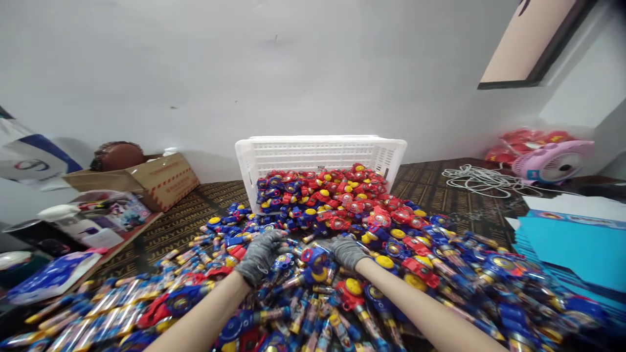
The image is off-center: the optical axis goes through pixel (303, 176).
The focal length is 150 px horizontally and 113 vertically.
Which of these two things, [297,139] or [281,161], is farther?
[281,161]

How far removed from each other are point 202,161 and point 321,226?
105.3 centimetres

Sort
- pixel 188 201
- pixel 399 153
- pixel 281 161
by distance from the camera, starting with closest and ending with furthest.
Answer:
1. pixel 399 153
2. pixel 281 161
3. pixel 188 201

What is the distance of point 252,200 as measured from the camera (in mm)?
621

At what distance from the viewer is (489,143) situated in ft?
3.946

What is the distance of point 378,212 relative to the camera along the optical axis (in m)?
0.525

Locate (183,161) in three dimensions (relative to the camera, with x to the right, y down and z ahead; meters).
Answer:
(-0.782, -0.134, 1.003)

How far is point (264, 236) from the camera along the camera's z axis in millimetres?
321

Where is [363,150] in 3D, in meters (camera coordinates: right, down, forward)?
(0.297, -0.167, 0.751)

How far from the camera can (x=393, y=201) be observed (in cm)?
60.4

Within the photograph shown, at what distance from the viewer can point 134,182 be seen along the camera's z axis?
0.710 meters

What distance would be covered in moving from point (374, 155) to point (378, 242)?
492 millimetres

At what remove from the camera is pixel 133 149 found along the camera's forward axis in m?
0.814

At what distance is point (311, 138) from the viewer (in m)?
0.610

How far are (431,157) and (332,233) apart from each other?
1.390 m

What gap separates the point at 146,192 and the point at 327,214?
86.6 centimetres

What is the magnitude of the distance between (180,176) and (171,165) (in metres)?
0.093

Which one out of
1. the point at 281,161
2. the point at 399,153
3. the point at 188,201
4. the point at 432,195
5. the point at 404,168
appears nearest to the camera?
the point at 399,153

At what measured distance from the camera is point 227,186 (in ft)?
3.557

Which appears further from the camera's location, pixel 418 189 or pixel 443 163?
pixel 443 163

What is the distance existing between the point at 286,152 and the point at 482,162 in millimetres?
1705

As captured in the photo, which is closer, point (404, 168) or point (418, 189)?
point (418, 189)

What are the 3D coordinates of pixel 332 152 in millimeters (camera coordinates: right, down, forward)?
(146, -155, 737)
